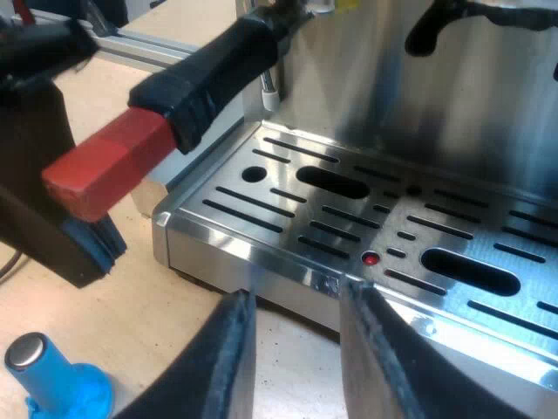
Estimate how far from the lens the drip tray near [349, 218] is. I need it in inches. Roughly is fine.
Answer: 14 in
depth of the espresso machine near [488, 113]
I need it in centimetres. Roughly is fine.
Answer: 34 cm
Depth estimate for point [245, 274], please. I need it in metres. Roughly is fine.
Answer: 0.35 m
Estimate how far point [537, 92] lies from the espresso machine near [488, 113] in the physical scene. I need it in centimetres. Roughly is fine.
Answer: 3 cm
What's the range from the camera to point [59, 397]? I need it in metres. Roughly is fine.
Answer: 0.30 m
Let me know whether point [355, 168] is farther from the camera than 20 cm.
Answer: Yes
